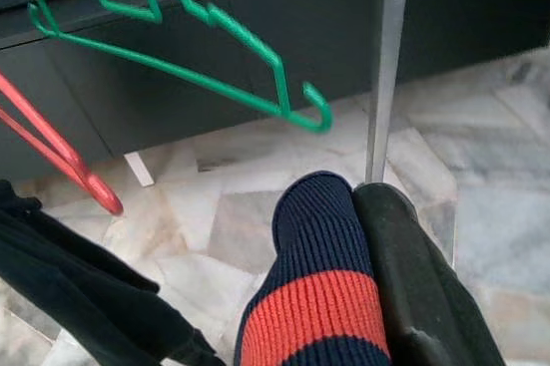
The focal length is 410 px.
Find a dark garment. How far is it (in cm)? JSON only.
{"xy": [412, 264], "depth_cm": 6.5}
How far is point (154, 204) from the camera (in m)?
1.158
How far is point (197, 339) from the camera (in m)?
0.614
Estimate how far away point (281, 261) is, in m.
0.067
